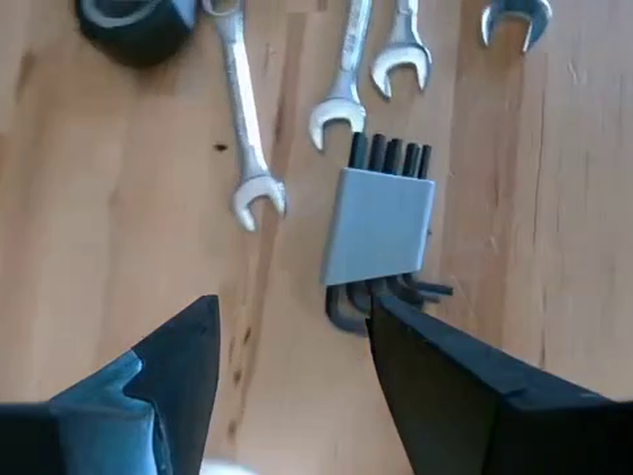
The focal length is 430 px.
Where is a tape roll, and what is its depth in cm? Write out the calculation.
Location: (139, 31)
Edges: (83, 33), (189, 33)
Size in pixels = 189 - 83 = 106 px
True size ≈ 5.6 cm
Distance from the camera = focal length * true size / size in pixels = 430 * 5.6 / 106 = 22.7 cm
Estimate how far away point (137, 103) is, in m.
0.252
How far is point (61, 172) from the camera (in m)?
0.262
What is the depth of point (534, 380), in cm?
6.3
